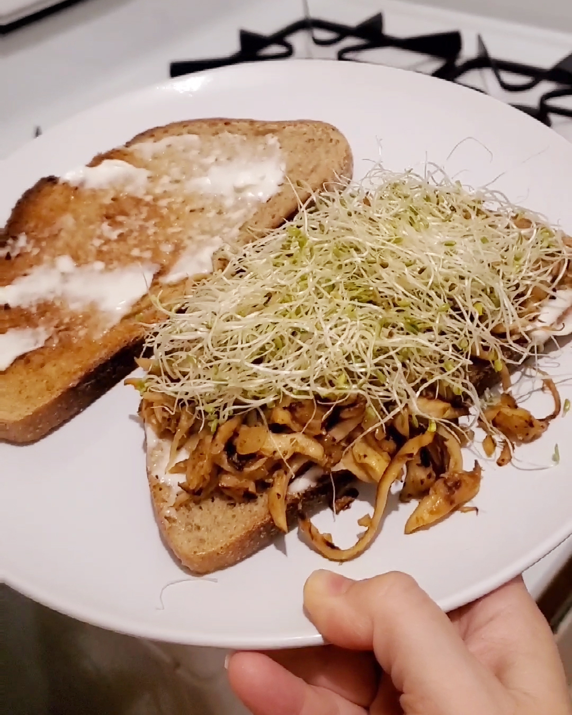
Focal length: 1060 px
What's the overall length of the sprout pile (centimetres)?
about 12.8 centimeters
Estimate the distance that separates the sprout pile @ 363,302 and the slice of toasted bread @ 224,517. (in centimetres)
about 7.4 centimeters
